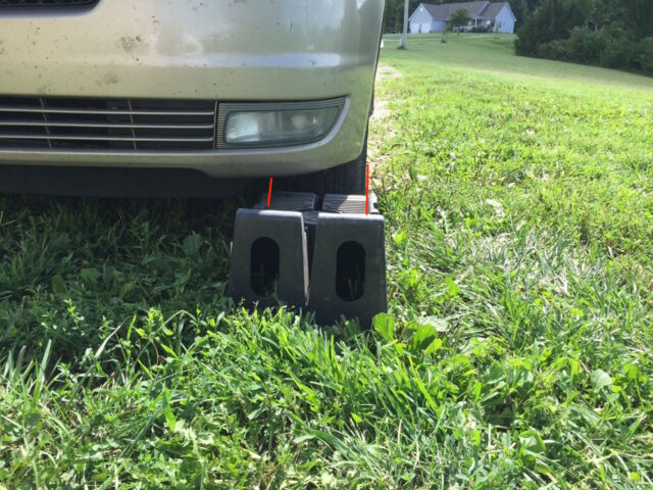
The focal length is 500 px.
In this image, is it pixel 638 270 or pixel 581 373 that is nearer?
pixel 581 373

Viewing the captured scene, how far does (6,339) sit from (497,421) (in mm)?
1364

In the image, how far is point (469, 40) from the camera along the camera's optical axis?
50.8 metres

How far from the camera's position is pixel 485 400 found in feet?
4.19

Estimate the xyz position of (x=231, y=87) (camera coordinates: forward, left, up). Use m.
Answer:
(1.57, 0.30, 0.49)

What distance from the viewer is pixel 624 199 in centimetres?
277

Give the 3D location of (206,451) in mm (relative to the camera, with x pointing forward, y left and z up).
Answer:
(1132, 269, -463)

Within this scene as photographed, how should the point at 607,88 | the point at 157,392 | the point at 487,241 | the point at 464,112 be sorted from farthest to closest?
the point at 607,88 > the point at 464,112 > the point at 487,241 > the point at 157,392

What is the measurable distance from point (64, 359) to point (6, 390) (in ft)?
0.57

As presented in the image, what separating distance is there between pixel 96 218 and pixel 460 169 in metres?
2.17

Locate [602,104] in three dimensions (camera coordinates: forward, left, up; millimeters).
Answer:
(7188, -3931, 1998)

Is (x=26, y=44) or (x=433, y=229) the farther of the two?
(x=433, y=229)

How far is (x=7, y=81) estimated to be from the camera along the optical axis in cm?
154

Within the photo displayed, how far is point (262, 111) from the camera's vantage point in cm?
165

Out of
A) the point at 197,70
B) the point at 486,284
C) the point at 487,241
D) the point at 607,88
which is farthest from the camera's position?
the point at 607,88

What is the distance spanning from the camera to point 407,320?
64.7 inches

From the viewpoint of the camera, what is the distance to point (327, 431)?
3.89 feet

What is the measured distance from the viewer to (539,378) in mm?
1333

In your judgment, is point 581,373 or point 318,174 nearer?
point 581,373

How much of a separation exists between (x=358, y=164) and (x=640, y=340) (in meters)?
1.26

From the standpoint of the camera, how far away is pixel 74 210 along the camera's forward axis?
2.29 m

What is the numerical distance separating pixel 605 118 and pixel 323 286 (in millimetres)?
5624

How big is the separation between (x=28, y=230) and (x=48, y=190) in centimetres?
39
